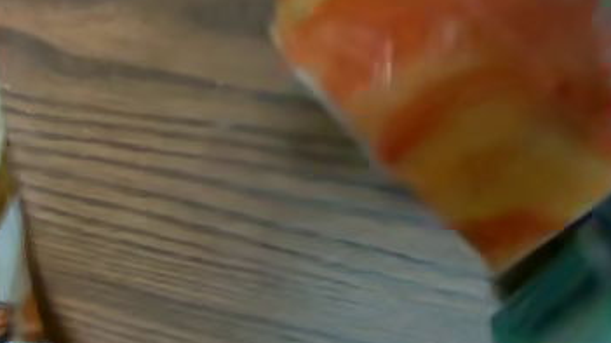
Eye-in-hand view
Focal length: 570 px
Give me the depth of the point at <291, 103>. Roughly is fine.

about 12 centimeters

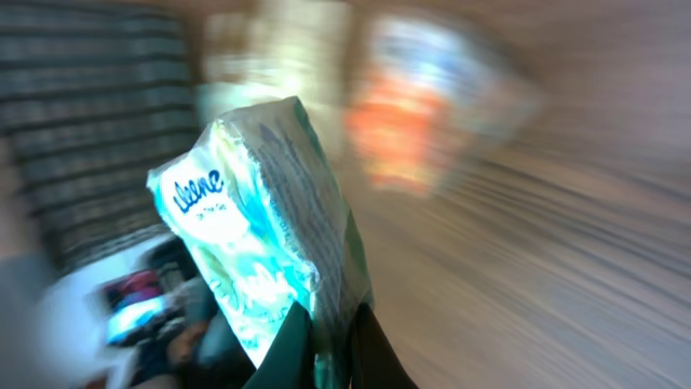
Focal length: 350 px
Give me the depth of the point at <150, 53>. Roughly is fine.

about 49 centimeters

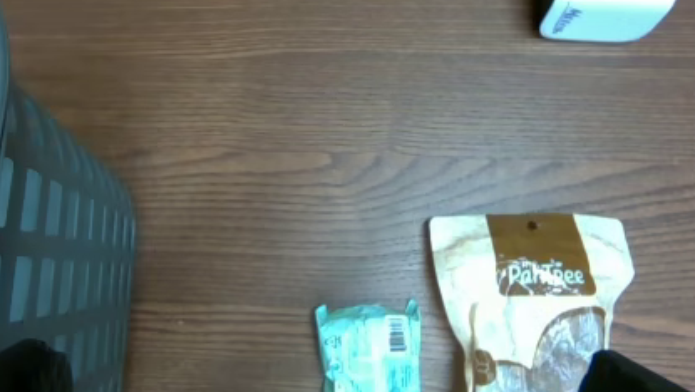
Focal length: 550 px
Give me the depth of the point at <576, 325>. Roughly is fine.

about 39 centimeters

